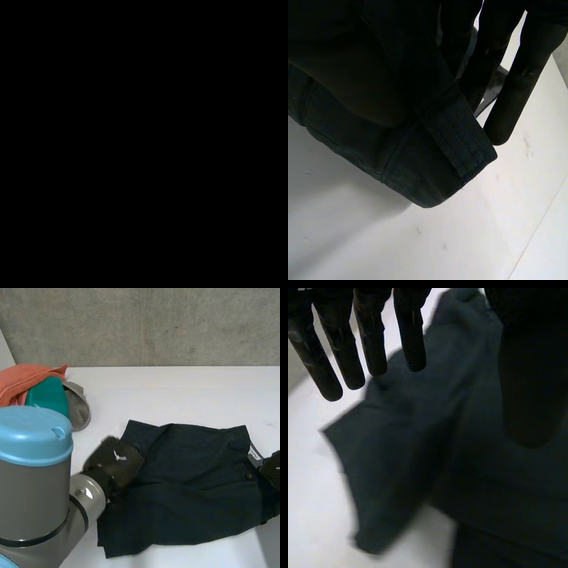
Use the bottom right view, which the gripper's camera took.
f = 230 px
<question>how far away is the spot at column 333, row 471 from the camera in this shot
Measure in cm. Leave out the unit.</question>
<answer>31.6</answer>
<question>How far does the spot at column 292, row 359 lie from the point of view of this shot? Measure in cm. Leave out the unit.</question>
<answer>65.5</answer>
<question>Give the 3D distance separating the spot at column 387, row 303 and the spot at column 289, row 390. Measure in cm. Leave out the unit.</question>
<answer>47.1</answer>
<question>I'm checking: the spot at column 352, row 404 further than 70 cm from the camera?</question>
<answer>Nope.</answer>
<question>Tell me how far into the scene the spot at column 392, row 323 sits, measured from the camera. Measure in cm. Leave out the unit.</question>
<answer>63.5</answer>
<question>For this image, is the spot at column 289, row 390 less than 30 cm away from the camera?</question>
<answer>Nope.</answer>
